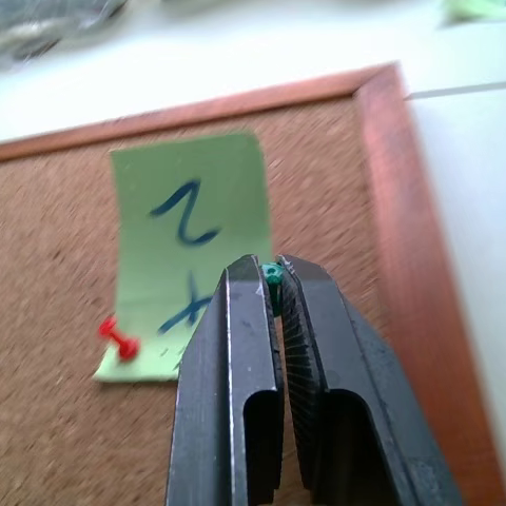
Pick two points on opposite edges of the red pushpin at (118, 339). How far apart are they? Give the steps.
Actual span ≈ 1.3 cm
Edges: (102, 323), (135, 356)
Span in the image = √((135 − 102)² + (356 − 323)²) = 47 px
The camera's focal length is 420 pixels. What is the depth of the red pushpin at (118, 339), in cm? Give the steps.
Depth = focal length × actual span ÷ span in the image = 420 × 1.3 ÷ 47 = 11.6 cm
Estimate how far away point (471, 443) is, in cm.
8.1
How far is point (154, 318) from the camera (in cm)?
12.6
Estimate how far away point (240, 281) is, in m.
0.081
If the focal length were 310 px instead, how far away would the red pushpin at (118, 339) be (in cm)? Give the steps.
Depth = focal length × actual span ÷ span in the image = 310 × 1.3 ÷ 47 = 8.6 cm
